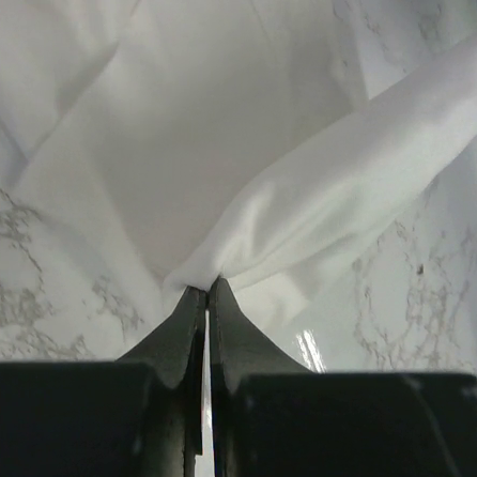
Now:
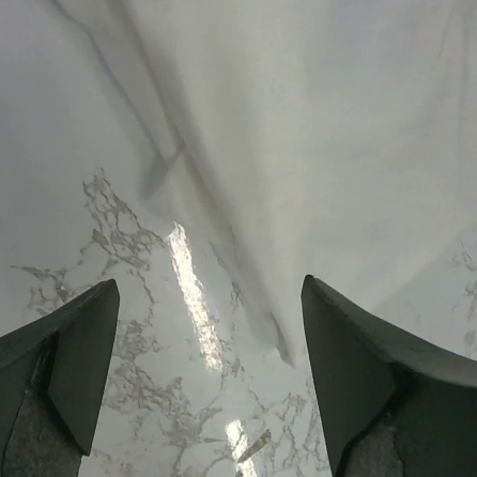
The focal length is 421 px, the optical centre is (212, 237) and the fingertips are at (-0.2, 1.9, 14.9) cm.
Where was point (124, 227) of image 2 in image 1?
out of view
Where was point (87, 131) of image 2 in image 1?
out of view
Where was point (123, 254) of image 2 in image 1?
[2, 230]
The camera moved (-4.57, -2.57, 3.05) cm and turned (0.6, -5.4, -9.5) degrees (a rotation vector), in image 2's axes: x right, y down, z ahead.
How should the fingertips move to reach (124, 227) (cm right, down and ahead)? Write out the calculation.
Match in image 1: out of view, so can't triangulate
Depth ~ 19.7 cm
Right of the camera = (x - centre x) * depth / focal length = (124 - 212) * 19.7 / 421 = -4.1 cm
Down from the camera = (y - centre y) * depth / focal length = (227 - 237) * 19.7 / 421 = -0.5 cm
From the fingertips = (right, down, depth) - fingertips = (-4.1, -0.5, 19.7) - (-0.2, 1.9, 14.9) = (-3.9, -2.4, 4.8) cm
If I closed now, would that point be between the fingertips? no
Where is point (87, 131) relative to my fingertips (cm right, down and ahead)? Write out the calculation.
Match in image 1: out of view, so can't triangulate
Depth ~ 18.2 cm
Right of the camera = (x - centre x) * depth / focal length = (87 - 212) * 18.2 / 421 = -5.4 cm
Down from the camera = (y - centre y) * depth / focal length = (131 - 237) * 18.2 / 421 = -4.6 cm
From the fingertips = (right, down, depth) - fingertips = (-5.4, -4.6, 18.2) - (-0.2, 1.9, 14.9) = (-5.2, -6.5, 3.3) cm
If I closed now, would that point be between the fingertips? no
